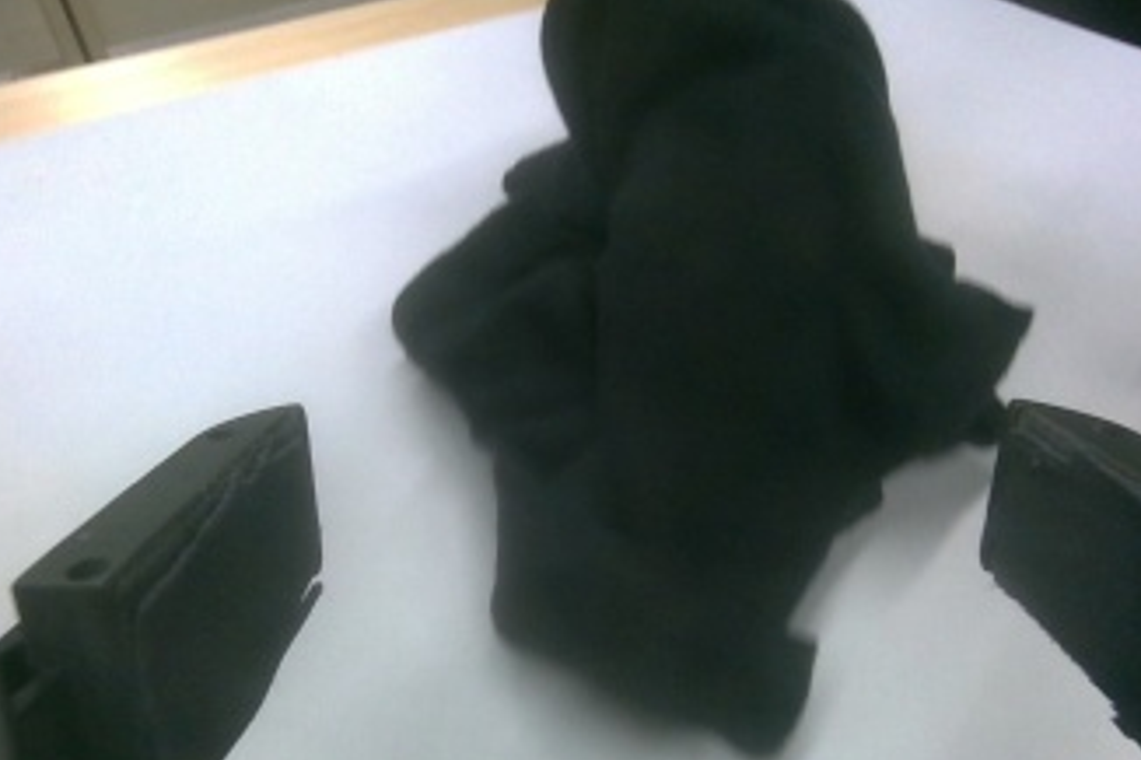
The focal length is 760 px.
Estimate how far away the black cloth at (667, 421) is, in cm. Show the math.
Physical span ≈ 17.1 cm
Opposite edges: (552, 652), (865, 26)
Apparent span = √((865 − 552)² + (652 − 26)²) = 700 px
Depth = focal length × physical span / apparent span = 760 × 17.1 / 700 = 18.6 cm
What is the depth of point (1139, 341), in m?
0.267
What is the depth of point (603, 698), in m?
0.171
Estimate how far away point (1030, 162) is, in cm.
34.9
